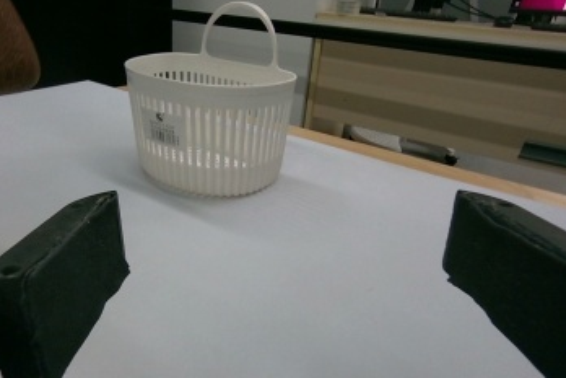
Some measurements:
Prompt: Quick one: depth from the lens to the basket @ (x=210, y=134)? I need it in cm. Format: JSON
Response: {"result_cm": 28.2}

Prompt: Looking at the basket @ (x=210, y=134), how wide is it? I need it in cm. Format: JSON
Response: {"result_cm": 14.1}

